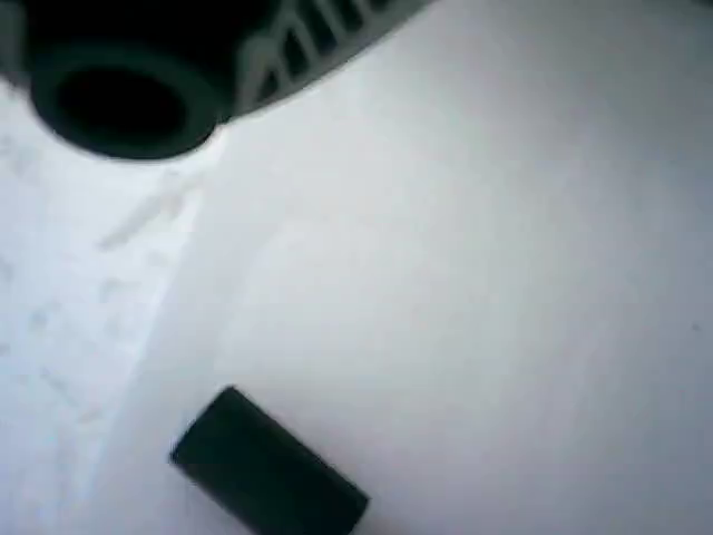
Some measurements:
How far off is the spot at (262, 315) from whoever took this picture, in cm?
Approx. 23.9 cm.
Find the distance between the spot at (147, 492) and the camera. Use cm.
Approx. 24.3 cm.
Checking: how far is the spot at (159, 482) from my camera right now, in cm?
Approx. 24.3 cm.
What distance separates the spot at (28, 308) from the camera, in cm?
Approx. 23.0 cm.
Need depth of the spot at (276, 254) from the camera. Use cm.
Approx. 23.7 cm.
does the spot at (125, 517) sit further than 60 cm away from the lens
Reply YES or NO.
NO.
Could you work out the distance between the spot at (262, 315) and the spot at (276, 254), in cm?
Approx. 3.0 cm.
